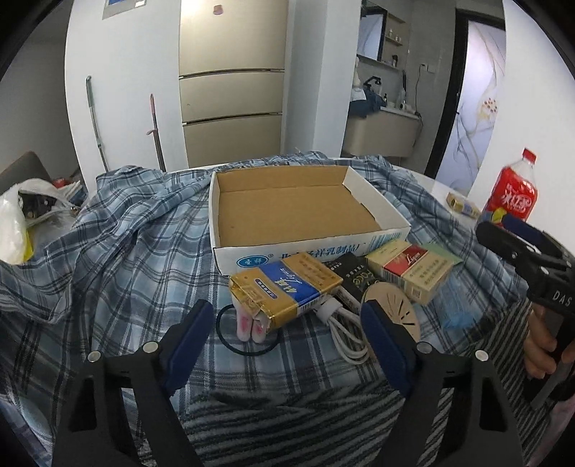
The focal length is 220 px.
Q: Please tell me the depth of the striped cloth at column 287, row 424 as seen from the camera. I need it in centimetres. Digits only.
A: 10.4
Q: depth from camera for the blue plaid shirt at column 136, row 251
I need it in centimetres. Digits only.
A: 22.0
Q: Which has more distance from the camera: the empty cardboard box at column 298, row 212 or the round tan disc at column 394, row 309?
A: empty cardboard box
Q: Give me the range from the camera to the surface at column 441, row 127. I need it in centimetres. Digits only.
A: 141.2
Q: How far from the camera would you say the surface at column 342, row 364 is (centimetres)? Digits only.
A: 16.4
